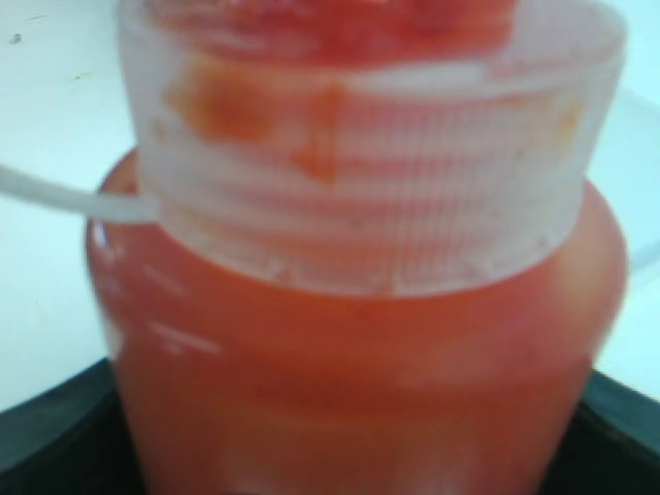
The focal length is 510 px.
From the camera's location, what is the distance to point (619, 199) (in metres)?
0.25

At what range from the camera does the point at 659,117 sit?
0.931 feet

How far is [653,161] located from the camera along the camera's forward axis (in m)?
0.27

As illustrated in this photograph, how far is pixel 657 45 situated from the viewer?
30.9 cm
